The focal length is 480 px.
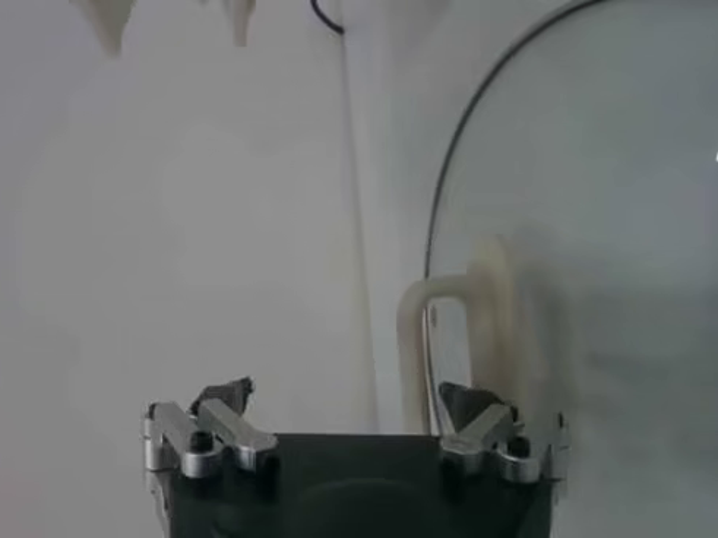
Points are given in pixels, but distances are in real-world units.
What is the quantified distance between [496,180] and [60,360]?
44.9cm

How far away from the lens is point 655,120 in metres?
0.173

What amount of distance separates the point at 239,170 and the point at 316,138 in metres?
0.089

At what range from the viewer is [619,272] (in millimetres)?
192

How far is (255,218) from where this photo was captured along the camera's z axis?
1.652 ft

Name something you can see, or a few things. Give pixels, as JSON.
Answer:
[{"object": "handle", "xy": [413, 344]}]

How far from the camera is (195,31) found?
1.659ft

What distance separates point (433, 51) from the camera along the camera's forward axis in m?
0.330

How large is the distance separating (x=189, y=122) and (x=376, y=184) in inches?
8.37

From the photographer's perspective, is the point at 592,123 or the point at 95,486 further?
the point at 95,486

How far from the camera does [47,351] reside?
1.527ft

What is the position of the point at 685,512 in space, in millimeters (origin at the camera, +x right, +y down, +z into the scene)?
(112, 84, 171)

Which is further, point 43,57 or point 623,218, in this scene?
point 43,57

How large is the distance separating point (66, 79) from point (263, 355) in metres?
0.355

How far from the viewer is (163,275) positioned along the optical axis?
487mm

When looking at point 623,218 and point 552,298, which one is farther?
point 552,298

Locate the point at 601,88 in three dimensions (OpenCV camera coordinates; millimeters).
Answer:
(95, -71, 196)

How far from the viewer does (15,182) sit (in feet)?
1.539
